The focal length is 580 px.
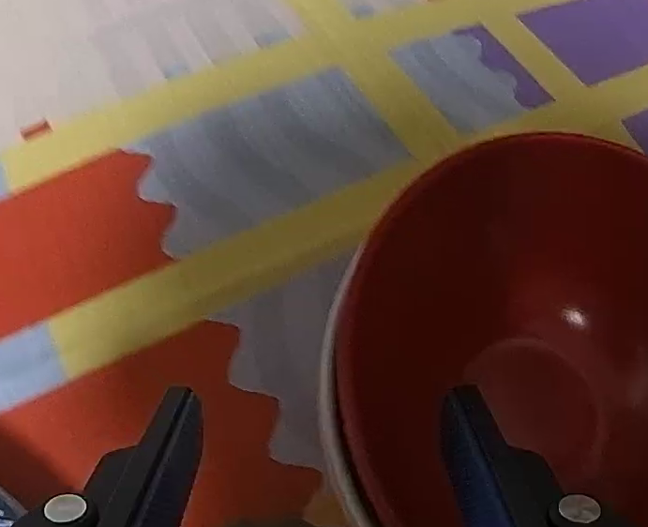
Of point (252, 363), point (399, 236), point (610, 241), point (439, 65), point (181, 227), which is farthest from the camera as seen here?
point (439, 65)

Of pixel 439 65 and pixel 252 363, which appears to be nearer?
pixel 252 363

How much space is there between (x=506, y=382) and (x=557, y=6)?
234mm

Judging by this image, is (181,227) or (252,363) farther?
(181,227)

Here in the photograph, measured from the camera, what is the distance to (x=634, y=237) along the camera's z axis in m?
0.15

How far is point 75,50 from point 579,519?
26.9 cm

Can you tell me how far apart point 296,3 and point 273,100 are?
2.69 inches

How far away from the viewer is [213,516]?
16.2 cm

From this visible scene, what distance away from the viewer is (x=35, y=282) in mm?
190

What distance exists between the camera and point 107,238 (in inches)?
7.89

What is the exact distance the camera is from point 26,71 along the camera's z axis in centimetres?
23.6

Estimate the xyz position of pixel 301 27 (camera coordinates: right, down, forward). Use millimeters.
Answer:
(-11, -112, 258)

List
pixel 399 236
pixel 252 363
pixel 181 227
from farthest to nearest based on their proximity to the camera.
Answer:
pixel 181 227 → pixel 252 363 → pixel 399 236

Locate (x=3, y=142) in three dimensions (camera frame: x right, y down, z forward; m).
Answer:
(-0.138, -0.052, 0.217)

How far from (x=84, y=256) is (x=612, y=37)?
29.3cm

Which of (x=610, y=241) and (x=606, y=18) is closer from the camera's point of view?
(x=610, y=241)

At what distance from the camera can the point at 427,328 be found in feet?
0.49

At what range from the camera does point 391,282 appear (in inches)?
5.18

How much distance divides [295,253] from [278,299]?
0.061 ft

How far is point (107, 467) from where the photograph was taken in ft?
0.29

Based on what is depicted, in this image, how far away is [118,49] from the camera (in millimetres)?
244

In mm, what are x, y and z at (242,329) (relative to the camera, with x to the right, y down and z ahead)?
(-27, 22, 190)

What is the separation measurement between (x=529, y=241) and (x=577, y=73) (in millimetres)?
157
